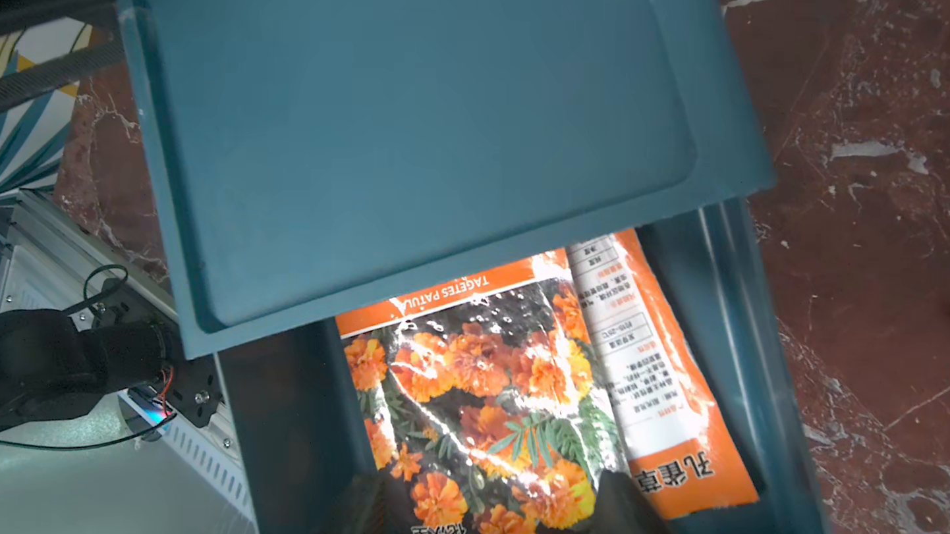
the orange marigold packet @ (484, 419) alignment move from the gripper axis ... 0.003 metres to the left, 0.058 metres down
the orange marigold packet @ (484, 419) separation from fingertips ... 0.094 metres
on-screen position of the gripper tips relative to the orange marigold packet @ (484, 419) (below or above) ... below
